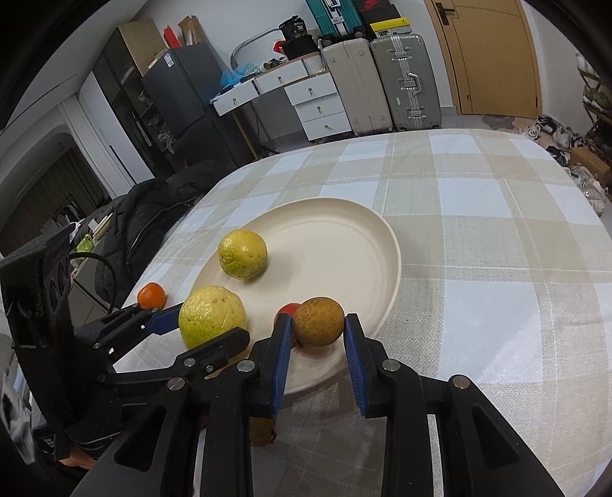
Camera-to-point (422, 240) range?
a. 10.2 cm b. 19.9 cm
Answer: b. 19.9 cm
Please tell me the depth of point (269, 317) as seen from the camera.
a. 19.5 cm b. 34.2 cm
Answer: a. 19.5 cm
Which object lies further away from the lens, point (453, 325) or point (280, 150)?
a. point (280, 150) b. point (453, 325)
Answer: a. point (280, 150)
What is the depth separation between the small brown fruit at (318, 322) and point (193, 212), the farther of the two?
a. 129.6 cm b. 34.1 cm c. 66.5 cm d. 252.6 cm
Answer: b. 34.1 cm
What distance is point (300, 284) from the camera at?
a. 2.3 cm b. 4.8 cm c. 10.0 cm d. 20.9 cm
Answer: d. 20.9 cm
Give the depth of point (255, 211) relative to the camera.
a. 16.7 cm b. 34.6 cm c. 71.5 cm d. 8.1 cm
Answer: b. 34.6 cm
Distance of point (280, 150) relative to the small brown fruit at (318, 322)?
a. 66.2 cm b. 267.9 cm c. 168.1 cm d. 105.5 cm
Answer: b. 267.9 cm
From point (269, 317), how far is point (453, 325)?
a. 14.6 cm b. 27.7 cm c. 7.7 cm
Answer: a. 14.6 cm
